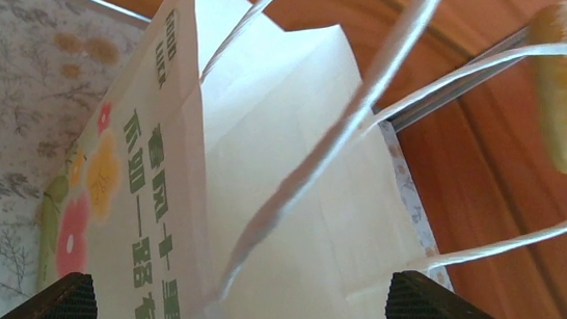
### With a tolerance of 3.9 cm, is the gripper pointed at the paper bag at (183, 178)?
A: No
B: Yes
B

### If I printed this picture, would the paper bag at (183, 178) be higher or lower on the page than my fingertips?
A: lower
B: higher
B

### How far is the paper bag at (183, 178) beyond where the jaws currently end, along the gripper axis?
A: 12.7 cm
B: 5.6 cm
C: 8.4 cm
B

